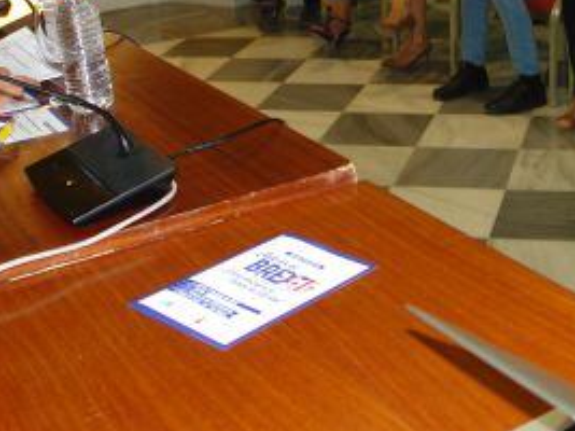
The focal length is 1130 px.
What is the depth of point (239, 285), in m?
1.430
